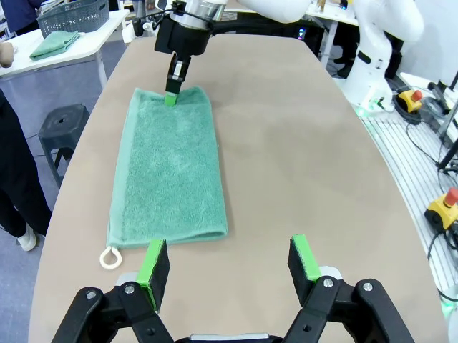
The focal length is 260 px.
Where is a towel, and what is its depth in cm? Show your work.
Location: (172, 171)
Endpoints: (116, 170), (218, 159)
Size in pixels = sqrt((218 - 116)^2 + (170 - 159)^2) = 103 px
Real size: about 17.0 cm
Depth = focal length * real size / size in pixels = 260 * 17.0 / 103 = 42.9 cm
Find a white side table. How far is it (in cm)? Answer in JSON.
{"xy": [78, 46], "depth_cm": 78.2}
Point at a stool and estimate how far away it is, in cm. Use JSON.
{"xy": [67, 126], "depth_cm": 117.8}
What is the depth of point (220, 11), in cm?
36.7
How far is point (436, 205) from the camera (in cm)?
49.7
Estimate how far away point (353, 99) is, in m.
0.79
